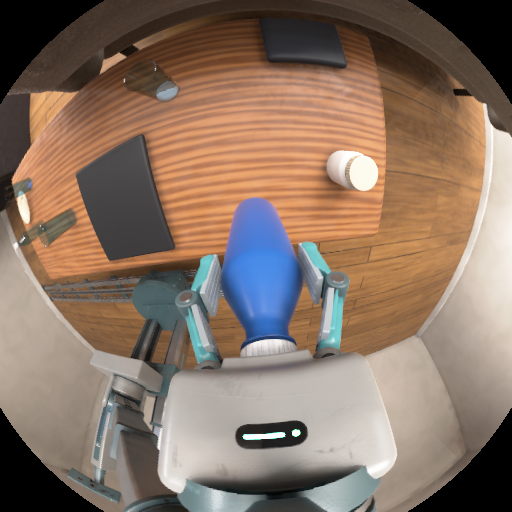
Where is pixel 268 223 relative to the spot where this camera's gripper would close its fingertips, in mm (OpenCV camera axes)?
(8, -39, 25)

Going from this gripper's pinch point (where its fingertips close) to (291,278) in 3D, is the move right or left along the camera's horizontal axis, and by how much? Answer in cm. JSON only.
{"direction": "right", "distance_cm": 2.0}

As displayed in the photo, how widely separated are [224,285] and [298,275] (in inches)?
2.08

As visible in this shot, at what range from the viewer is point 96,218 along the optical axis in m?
0.402

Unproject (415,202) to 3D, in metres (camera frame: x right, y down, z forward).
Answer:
(1.123, -0.377, 0.867)

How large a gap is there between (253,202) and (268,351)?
18.1 cm

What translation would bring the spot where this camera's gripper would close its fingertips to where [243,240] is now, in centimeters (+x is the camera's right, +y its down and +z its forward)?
(-1.3, -2.2, 0.2)

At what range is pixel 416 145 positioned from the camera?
65.2cm

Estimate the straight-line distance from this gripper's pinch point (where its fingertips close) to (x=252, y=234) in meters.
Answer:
0.028

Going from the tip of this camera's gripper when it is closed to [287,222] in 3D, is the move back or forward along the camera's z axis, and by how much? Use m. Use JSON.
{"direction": "forward", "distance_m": 0.335}

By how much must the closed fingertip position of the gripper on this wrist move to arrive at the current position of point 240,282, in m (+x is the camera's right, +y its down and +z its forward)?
(-0.013, 0.007, -0.024)

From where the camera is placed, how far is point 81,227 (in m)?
0.430

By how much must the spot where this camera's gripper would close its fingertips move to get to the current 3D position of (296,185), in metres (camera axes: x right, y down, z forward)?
(0.098, -0.186, 0.280)

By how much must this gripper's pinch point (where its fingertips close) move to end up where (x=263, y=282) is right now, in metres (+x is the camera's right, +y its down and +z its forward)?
(0.001, 0.006, -0.028)

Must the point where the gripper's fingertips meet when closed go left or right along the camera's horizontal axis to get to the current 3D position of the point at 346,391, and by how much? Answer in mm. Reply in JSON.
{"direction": "right", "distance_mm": 23}

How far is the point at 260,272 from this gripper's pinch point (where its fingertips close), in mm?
25

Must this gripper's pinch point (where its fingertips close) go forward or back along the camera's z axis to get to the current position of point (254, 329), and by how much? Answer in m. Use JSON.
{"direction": "back", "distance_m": 0.044}

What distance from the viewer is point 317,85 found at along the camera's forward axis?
270 millimetres

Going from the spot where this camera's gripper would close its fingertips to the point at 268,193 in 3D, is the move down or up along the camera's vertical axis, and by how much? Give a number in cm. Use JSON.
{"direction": "up", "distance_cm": 16.5}

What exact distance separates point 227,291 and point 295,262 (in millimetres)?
52
